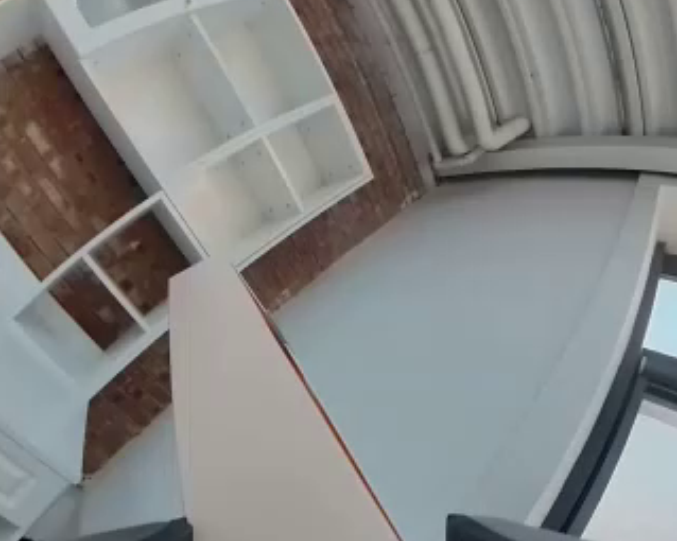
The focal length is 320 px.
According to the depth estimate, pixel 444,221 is 1393 mm from the camera.
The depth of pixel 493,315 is 771 mm.
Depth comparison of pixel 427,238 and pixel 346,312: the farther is pixel 427,238.
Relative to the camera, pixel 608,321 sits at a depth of 603 mm.
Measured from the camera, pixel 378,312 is 987 mm away.
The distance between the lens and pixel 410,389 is 667 mm.
